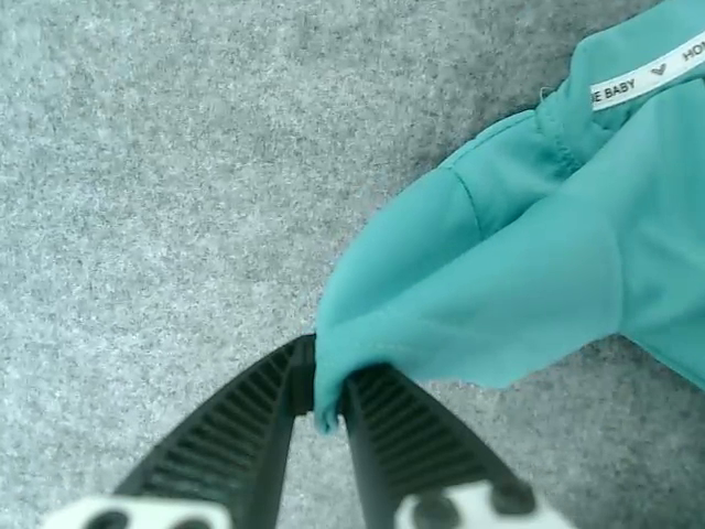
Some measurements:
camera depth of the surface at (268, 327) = 225 mm
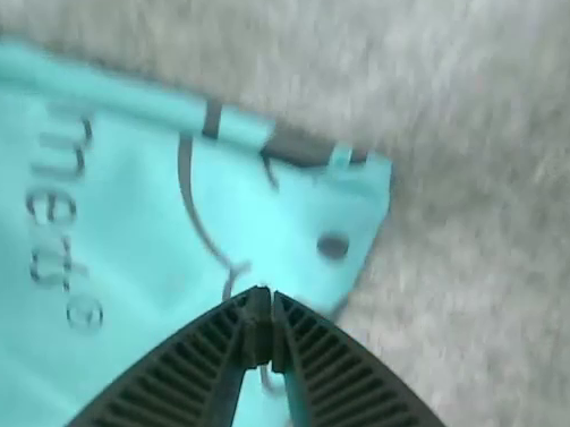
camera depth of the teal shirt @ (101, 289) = 164 mm
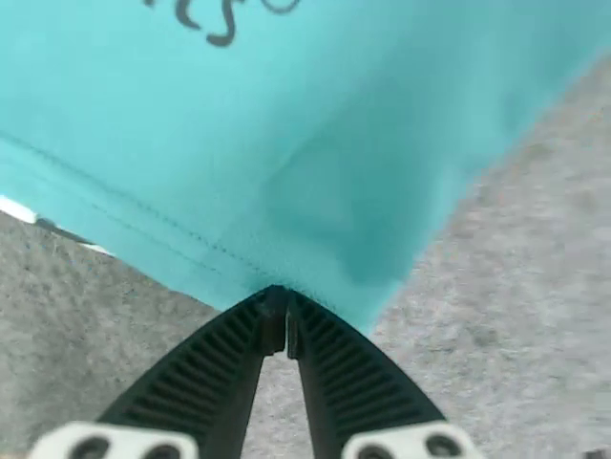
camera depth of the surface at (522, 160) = 202 mm
